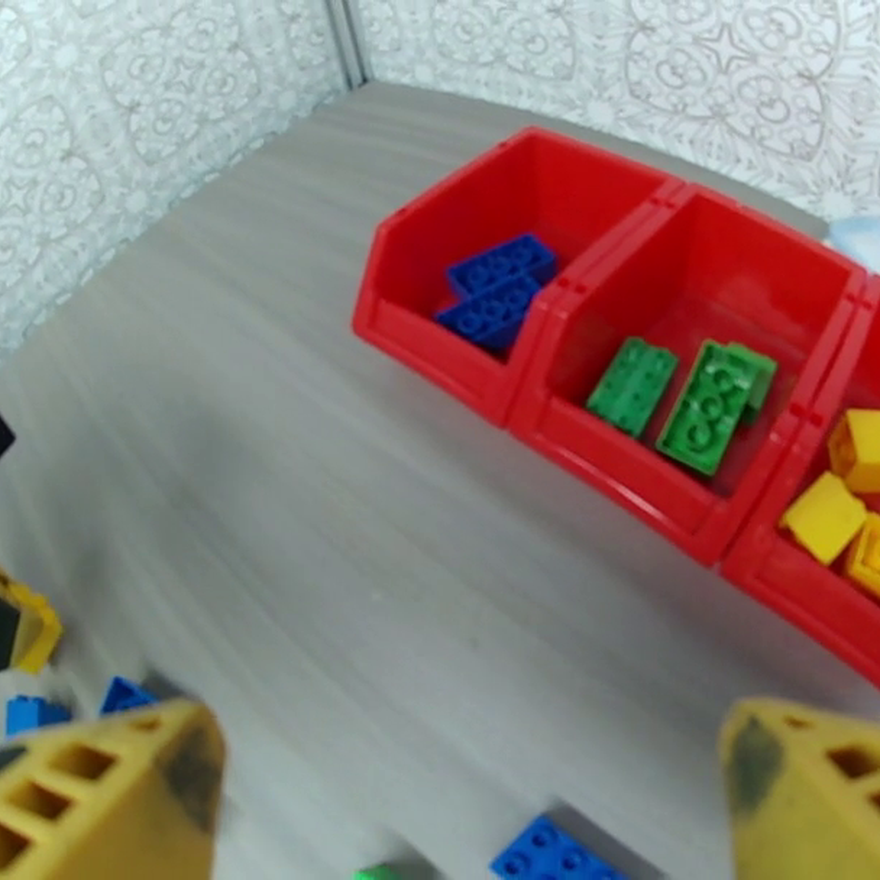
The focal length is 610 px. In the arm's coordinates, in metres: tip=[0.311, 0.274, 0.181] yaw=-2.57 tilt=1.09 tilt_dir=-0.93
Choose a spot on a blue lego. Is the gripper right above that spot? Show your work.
Blue lego: at (542, 854)
Spot straight below the gripper: (541, 785)
Offset right in the picture ~ 0.001 m
Offset up in the picture ~ -0.032 m
Picture right, in the arm's axes = (cos(yaw), sin(yaw)) = (cos(-2.57), sin(-2.57)) = (-0.841, -0.541)
Picture up, in the arm's axes = (-sin(yaw), cos(yaw)) = (0.541, -0.841)
Move = offset right * picture right + offset up * picture up = 0.001 * (-0.841, -0.541) + (-0.032) * (0.541, -0.841) = (-0.018, 0.026) m
Goal = tip + move = (0.311, 0.274) + (-0.018, 0.026) = (0.293, 0.300) m
Distance to move = sqrt((-0.018)**2 + 0.026**2) = 0.032 m
Lined up (within 0.02 m)? 0.032 >= 0.02, so no
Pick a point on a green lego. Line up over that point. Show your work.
Green lego: at (634, 382)
Spot straight below the gripper: (541, 785)
Offset right in the picture ~ 0.060 m
Offset up in the picture ~ 0.192 m
Picture right, in the arm's axes = (cos(yaw), sin(yaw)) = (cos(-2.57), sin(-2.57)) = (-0.841, -0.541)
Picture up, in the arm's axes = (-sin(yaw), cos(yaw)) = (0.541, -0.841)
Move = offset right * picture right + offset up * picture up = 0.060 * (-0.841, -0.541) + 0.192 * (0.541, -0.841) = (0.053, -0.194) m
Goal = tip + move = (0.311, 0.274) + (0.053, -0.194) = (0.364, 0.080) m
Distance to move = sqrt(0.053**2 + (-0.194)**2) = 0.201 m
Lined up already (within 0.02 m)? 0.201 >= 0.02, so no
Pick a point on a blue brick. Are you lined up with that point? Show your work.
Blue brick: at (521, 255)
Spot straight below the gripper: (541, 785)
Offset right in the picture ~ 0.007 m (measured in the arm's xy plane; from this camera angle, the point appears left of the landing spot)
Offset up in the picture ~ 0.302 m
Picture right, in the arm's axes = (cos(yaw), sin(yaw)) = (cos(-2.57), sin(-2.57)) = (-0.841, -0.541)
Picture up, in the arm's axes = (-sin(yaw), cos(yaw)) = (0.541, -0.841)
Move = offset right * picture right + offset up * picture up = 0.007 * (-0.841, -0.541) + 0.302 * (0.541, -0.841) = (0.157, -0.258) m
Goal = tip + move = (0.311, 0.274) + (0.157, -0.258) = (0.468, 0.016) m
Distance to move = sqrt(0.157**2 + (-0.258)**2) = 0.302 m
Lined up (within 0.02 m)? 0.302 >= 0.02, so no
